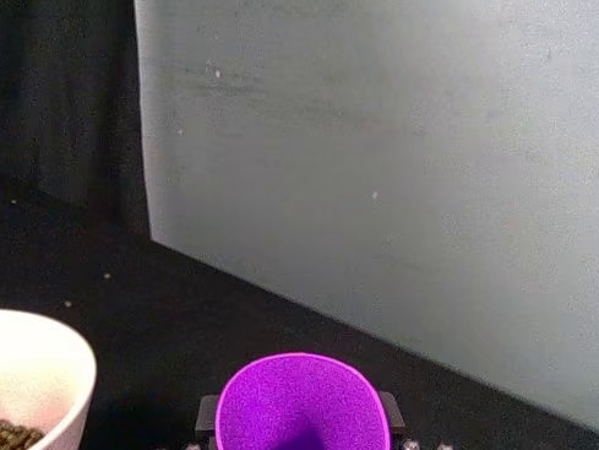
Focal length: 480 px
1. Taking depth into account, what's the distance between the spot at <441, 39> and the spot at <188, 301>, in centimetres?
45.1 centimetres
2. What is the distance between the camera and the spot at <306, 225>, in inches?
31.2 inches
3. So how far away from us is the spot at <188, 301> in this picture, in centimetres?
43.5 centimetres
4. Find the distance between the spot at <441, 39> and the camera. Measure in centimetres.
62.1 centimetres
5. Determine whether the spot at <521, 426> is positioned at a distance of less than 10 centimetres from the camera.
no
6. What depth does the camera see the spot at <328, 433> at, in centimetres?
16.2 centimetres
